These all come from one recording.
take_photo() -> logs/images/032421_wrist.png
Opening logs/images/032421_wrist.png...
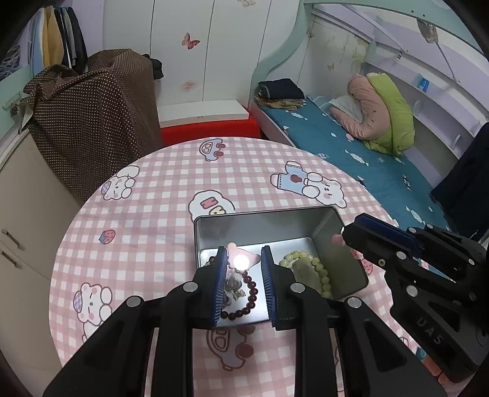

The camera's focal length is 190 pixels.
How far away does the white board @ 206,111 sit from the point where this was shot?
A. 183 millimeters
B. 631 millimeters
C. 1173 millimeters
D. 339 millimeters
C
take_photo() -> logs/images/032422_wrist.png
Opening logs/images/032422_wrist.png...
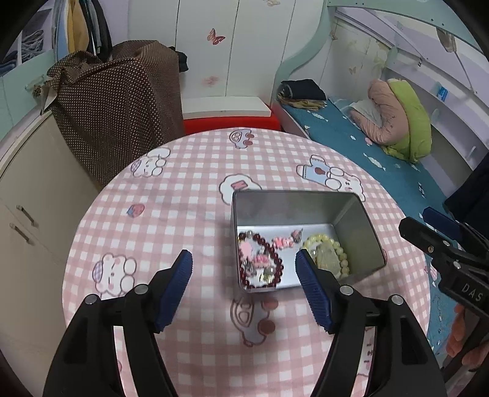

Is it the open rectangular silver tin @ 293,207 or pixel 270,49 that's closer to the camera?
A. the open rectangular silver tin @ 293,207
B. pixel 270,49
A
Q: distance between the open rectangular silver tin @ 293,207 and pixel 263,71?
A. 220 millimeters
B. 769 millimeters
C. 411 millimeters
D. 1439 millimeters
D
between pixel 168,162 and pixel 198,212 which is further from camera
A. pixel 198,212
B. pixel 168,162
B
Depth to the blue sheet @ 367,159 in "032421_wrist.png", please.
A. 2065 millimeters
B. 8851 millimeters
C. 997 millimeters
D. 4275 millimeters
C
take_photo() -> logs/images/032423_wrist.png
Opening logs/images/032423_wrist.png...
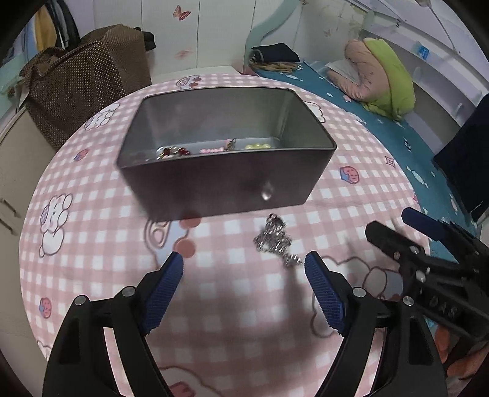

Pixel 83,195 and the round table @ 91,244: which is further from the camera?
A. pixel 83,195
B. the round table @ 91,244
A
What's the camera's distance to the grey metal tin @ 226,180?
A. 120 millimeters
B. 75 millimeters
A
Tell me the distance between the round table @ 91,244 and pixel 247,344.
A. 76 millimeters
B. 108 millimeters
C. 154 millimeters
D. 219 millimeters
C
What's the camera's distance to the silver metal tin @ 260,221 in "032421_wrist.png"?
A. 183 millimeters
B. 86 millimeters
A
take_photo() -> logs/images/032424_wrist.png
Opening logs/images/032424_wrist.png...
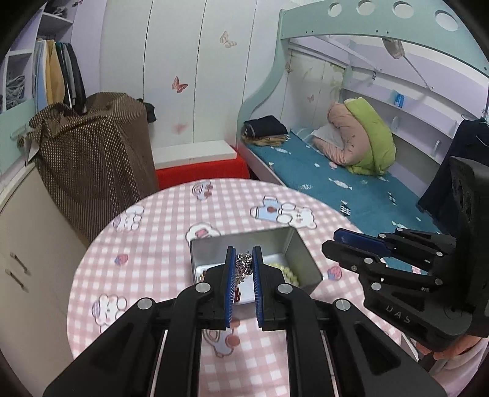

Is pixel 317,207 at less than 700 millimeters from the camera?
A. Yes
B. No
A
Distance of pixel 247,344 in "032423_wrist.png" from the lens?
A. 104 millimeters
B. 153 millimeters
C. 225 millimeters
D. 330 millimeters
A
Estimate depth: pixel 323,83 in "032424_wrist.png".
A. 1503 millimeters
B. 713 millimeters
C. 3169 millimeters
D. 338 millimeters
A
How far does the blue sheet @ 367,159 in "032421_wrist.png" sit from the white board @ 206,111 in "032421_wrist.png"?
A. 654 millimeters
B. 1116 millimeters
B
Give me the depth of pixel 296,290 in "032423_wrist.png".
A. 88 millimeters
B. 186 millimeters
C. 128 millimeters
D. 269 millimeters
C
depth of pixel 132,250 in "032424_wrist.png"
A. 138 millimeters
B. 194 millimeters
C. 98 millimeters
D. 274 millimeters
D
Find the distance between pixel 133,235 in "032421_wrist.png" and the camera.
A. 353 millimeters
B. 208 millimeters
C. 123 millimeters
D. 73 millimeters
B
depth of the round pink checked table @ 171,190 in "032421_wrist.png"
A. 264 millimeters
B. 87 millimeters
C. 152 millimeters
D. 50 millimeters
A
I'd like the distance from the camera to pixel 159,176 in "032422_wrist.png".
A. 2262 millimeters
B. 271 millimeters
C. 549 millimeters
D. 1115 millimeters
B
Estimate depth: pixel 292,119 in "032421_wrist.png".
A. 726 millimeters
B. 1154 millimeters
B
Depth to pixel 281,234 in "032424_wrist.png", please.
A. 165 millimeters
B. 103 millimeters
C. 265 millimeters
C
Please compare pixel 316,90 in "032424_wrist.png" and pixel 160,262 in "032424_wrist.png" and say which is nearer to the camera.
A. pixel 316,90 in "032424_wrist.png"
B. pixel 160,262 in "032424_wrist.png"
B
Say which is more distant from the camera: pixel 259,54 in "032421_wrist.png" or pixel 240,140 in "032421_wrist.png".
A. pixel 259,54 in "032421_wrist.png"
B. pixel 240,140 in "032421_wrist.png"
A
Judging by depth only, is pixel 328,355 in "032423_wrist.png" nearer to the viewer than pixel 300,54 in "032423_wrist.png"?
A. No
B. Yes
B
